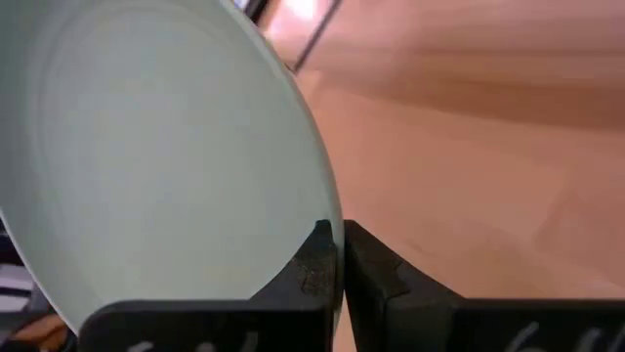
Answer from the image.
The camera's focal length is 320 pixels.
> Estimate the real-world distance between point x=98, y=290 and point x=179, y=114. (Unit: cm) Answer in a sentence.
Point x=179, y=114 lies at a distance from point x=98, y=290 of about 11.6 centimeters.
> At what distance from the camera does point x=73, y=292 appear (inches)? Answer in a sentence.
Measured from the camera, point x=73, y=292 is 6.8 inches away.
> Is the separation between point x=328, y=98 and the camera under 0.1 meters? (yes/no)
No
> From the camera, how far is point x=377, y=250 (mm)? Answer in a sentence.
The estimated depth of point x=377, y=250 from the camera is 81 millimeters.
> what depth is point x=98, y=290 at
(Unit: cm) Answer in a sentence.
The range from the camera to point x=98, y=290 is 17.1 centimeters.
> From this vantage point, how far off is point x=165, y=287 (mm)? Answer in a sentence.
The depth of point x=165, y=287 is 160 millimeters.
